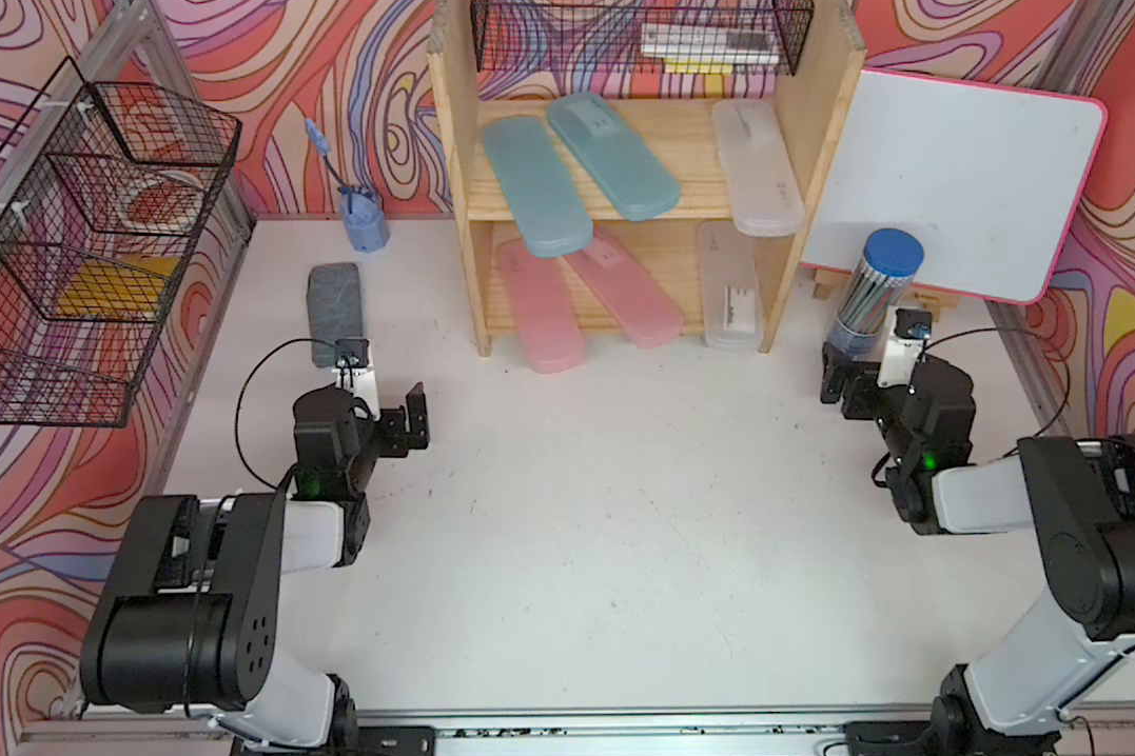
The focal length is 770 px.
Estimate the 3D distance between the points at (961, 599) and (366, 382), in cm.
70.0
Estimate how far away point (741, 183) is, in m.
0.869
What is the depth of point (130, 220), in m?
0.834
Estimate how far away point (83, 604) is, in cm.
86.5
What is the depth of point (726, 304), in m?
1.013
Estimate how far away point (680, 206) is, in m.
0.854
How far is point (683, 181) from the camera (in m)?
0.884
